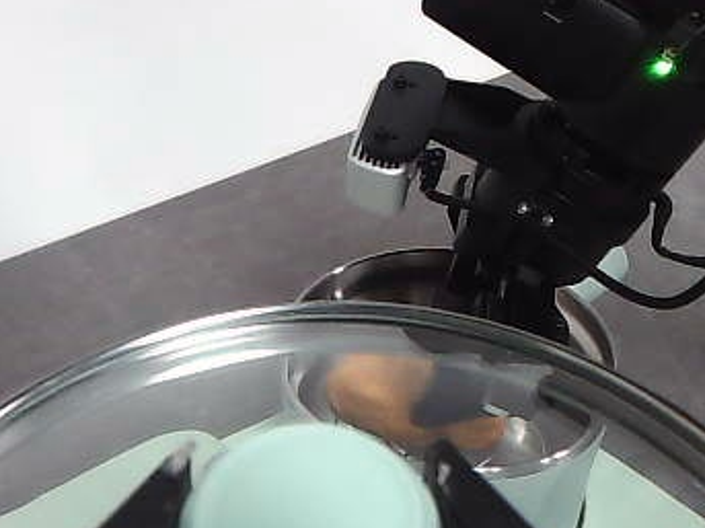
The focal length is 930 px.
Question: what is distance of the lid at (7, 481) to the camera
Measure in cm. Return JSON.
Answer: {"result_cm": 16.1}

Question: How much farther from the camera is point (247, 192) than point (440, 280)? Measure in cm. Return JSON.
Answer: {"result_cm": 32.5}

Question: How far off is point (348, 239) from the lid at (7, 481)? Measure in cm. Return JSON.
Answer: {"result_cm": 59.9}

Question: distance point (247, 192) and point (181, 179)
Measure in cm. Return JSON.
Answer: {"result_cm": 5.9}

Question: Estimate the distance that separates point (440, 280) and point (422, 514). Measure in cm. Return JSON.
Answer: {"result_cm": 39.5}

